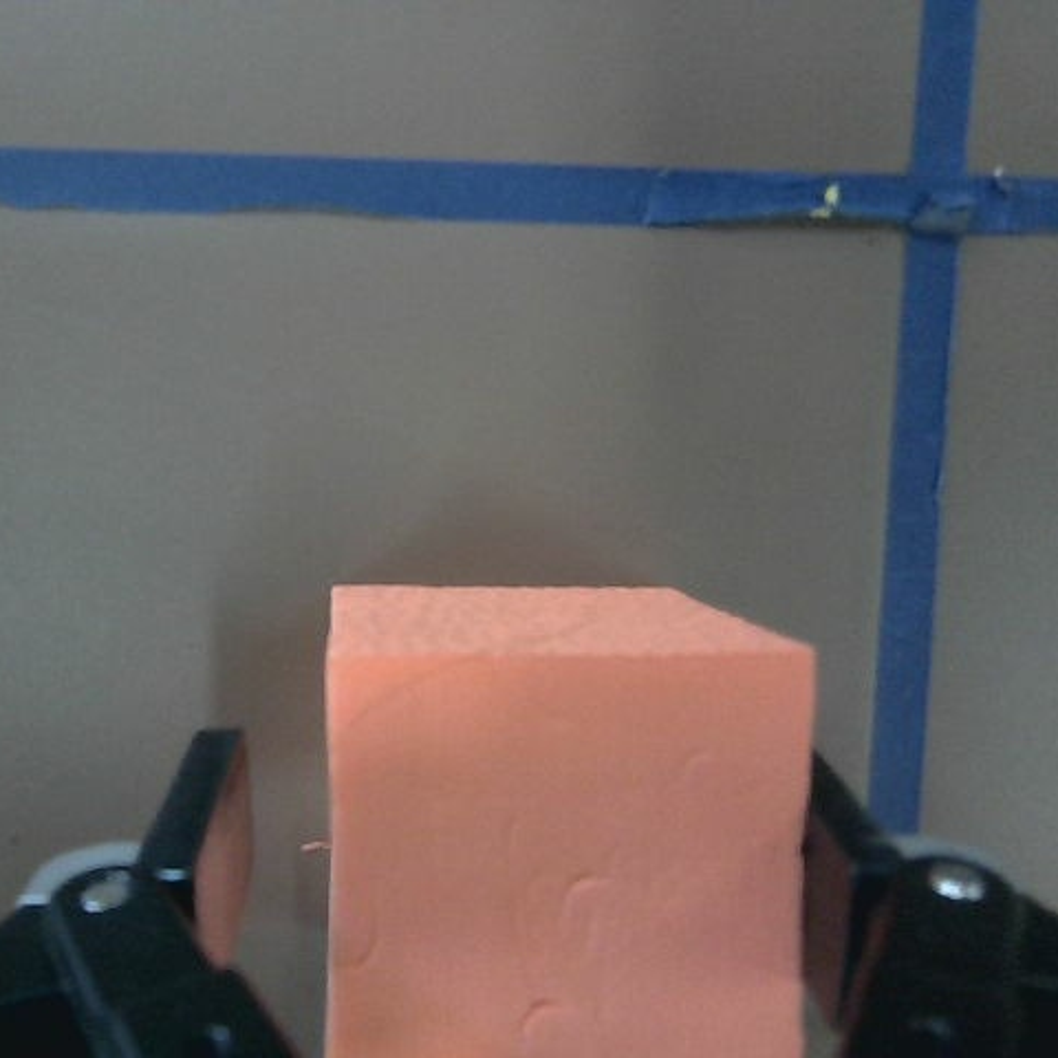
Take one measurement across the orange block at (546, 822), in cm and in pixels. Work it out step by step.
True span ≈ 5.5 cm
Edge pixels: (332, 821), (800, 824)
Apparent span = √((800 - 332)² + (824 - 821)²) = 468 px
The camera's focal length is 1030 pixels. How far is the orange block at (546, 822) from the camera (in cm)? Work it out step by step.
Distance from the camera = focal length · true span / apparent span = 1030 · 5.5 / 468 = 12.1 cm
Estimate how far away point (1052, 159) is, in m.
0.180
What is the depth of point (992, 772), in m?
0.189
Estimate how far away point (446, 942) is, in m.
0.121
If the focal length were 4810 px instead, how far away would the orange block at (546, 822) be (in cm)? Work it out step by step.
Distance from the camera = focal length · true span / apparent span = 4810 · 5.5 / 468 = 56.5 cm
